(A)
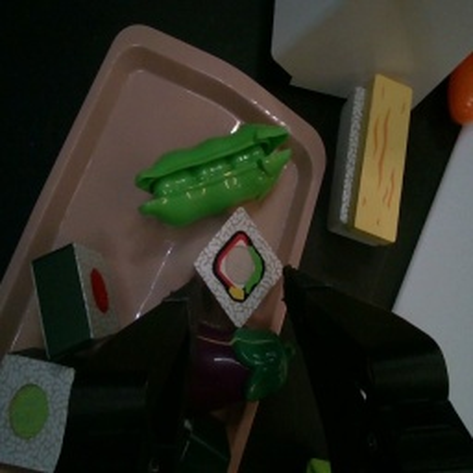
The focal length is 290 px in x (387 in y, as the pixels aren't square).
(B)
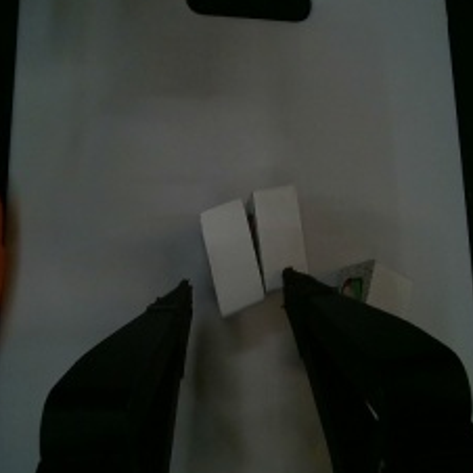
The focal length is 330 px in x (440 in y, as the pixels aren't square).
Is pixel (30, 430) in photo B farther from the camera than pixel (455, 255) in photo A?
No.
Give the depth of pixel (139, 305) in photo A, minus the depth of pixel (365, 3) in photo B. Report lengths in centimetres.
-2.9 cm.
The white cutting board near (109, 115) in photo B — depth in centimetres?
Roughly 17.2 cm.
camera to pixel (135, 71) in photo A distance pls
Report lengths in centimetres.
Roughly 18.3 cm.
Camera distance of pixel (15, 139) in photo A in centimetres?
Roughly 17.2 cm.
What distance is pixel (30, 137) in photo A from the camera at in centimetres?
Roughly 17.3 cm.
